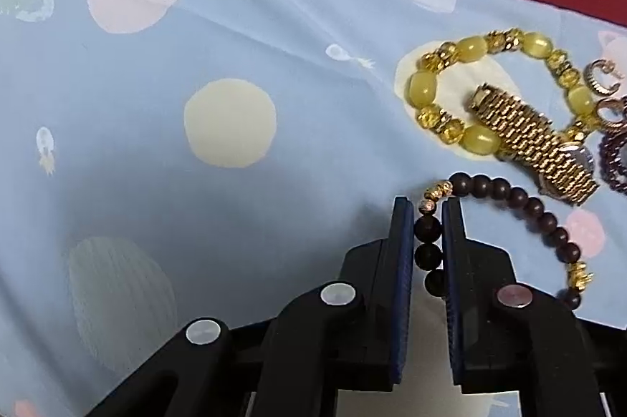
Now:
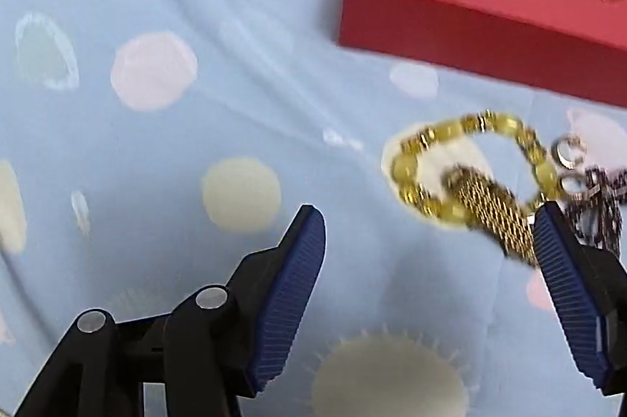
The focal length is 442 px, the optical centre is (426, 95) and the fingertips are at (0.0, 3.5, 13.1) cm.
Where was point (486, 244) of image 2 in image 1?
[518, 176]
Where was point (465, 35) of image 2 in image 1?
out of view
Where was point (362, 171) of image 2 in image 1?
[373, 91]
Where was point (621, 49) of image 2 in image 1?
out of view
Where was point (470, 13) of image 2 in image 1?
out of view
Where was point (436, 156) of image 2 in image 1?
[457, 76]
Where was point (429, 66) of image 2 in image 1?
out of view
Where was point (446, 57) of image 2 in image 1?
out of view
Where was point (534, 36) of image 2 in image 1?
out of view
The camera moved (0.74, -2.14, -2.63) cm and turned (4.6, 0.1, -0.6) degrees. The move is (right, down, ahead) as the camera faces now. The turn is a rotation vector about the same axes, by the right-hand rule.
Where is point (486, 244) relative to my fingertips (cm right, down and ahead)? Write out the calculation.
In image 1: (518, 176)
Lens distortion: small
With the camera's turn undone = (518, 176) rotated by (-4.6, -0.1, 0.6) degrees = (518, 214)
Disparity in x = 518 − 486 = 32 px
Pixels from centre = 518 − 426 = 92 px
Depth = (focal length × move right − pixels from centre × move ahead) ÷ disparity = (442 × 0.74 − 92 × (-2.63)) ÷ 32 = (327.08 − (-241.96)) ÷ 32 = 569.04 ÷ 32 = 17.8 cm
Right of the camera ≈ 2.6 cm
Down from the camera ≈ 6.3 cm
From the fingertips = (right, down, depth) − fingertips = (2.6, 6.3, 17.8) − (0.0, 3.5, 13.1) = (2.6, 2.8, 4.7) cm
Between the fingers? no
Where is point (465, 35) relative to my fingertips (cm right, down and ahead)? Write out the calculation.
In image 1: out of view, so can't triangulate
Estimated depth ≈ 20.3 cm
Right of the camera = (x − centre x) × depth ÷ focal length = (465 − 426) × 20.3 ÷ 442 = 1.8 cm
Down from the camera = (y − centre y) × depth ÷ focal length = (35 − 95) × 20.3 ÷ 442 = -2.8 cm
From the fingertips = (right, down, depth) − fingertips = (1.8, -2.8, 20.3) − (0.0, 3.5, 13.1) = (1.8, -6.3, 7.2) cm
Between the fingers? no
